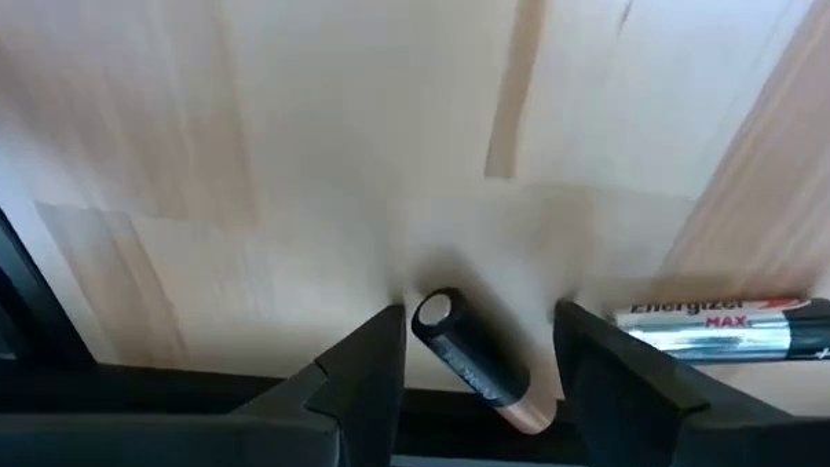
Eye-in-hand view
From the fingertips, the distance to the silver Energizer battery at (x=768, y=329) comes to 0.061 m.
